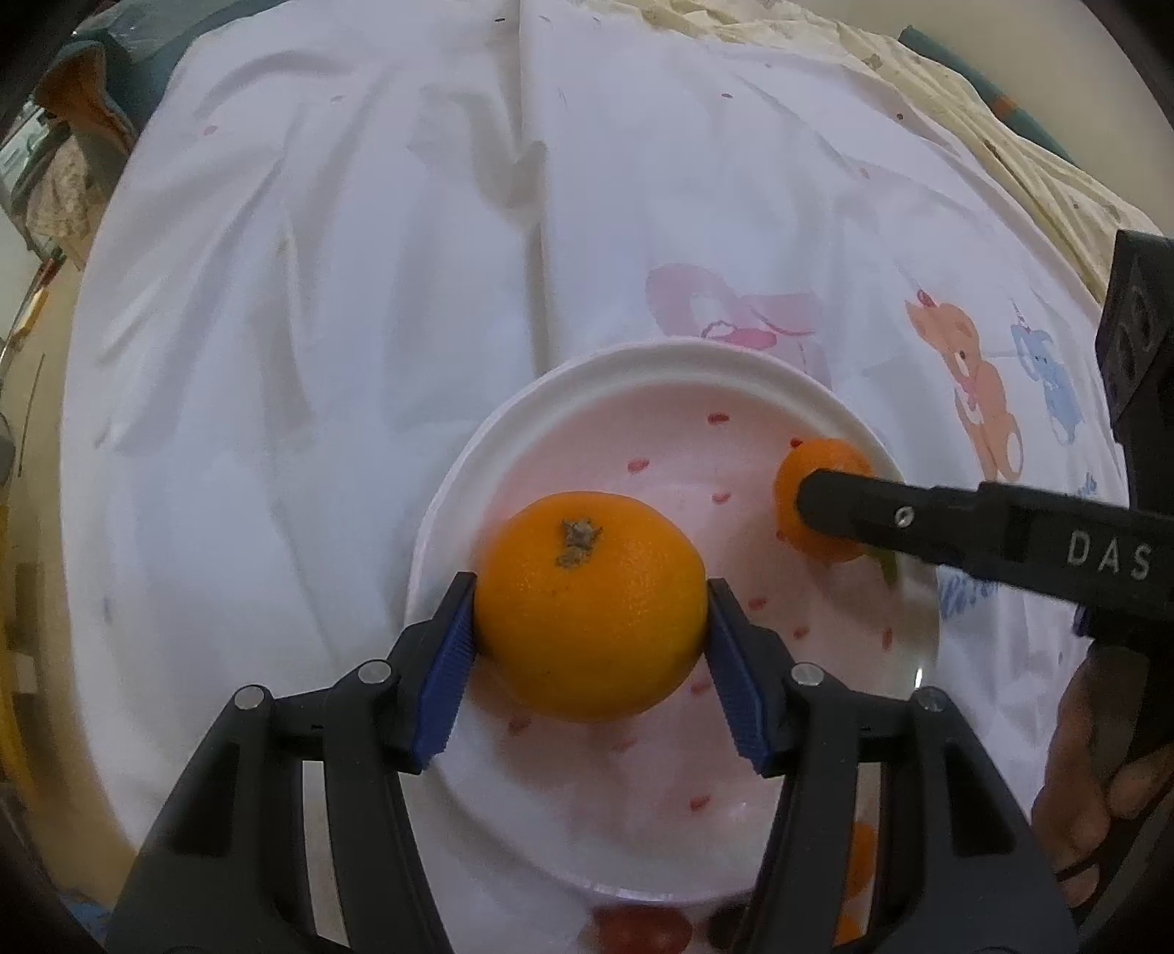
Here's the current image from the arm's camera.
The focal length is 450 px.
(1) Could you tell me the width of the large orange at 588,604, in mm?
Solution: About 54 millimetres.
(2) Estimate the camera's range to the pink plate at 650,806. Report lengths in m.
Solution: The camera is 0.122 metres from the pink plate at 650,806.
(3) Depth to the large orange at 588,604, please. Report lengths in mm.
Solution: Depth: 90 millimetres.
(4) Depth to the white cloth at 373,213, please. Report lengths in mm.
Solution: The depth is 172 millimetres.
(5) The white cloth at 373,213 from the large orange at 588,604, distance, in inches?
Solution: Close to 7.8 inches.
